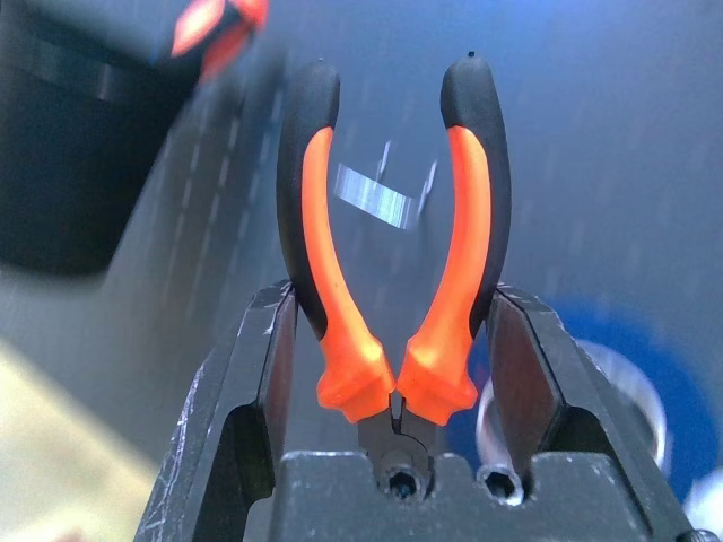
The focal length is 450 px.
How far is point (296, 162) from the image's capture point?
0.12 meters

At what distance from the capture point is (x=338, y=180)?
0.25 metres

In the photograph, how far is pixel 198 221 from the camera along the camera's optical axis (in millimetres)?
303

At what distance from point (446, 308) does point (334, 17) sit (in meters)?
0.19

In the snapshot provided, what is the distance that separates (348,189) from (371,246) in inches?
1.37

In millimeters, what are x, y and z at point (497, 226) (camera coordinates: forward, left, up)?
(123, -39, 11)

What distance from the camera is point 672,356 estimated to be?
19.7 centimetres

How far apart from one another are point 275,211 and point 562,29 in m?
0.18

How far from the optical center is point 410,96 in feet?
0.75

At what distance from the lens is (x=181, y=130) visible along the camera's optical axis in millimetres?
296

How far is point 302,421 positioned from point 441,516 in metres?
0.25

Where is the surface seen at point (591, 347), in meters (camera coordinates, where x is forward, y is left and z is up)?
(0.210, -0.112, -0.038)

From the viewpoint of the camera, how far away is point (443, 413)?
0.13 meters

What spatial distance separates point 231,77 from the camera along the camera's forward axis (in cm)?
27.1

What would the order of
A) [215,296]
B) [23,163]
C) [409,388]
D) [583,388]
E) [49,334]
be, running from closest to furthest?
[583,388] < [409,388] < [23,163] < [215,296] < [49,334]

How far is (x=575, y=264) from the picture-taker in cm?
20.9

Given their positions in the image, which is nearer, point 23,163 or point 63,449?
point 23,163

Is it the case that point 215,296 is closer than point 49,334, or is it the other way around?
point 215,296

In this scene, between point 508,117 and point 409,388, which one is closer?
point 409,388

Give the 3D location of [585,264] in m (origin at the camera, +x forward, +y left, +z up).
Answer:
(0.207, -0.108, 0.001)

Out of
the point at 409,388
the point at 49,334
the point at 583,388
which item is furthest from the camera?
the point at 49,334

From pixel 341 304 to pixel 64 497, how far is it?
0.33m

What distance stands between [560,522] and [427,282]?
0.18 meters
